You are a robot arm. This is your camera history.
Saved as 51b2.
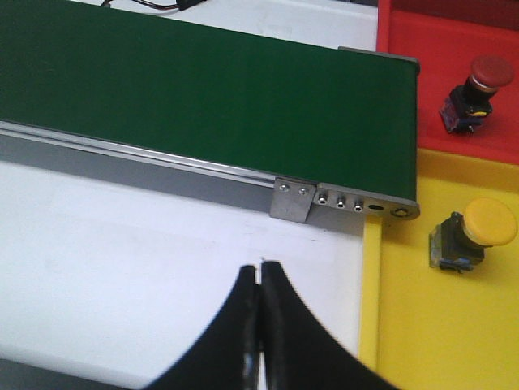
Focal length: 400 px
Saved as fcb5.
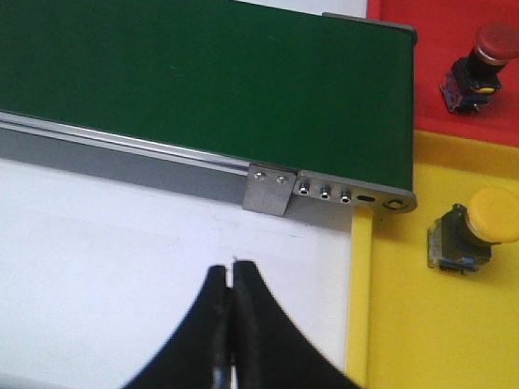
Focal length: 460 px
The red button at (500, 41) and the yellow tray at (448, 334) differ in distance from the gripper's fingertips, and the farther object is the red button.
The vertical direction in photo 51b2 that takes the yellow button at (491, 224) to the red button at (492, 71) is up.
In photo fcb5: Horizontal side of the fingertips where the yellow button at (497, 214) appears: right
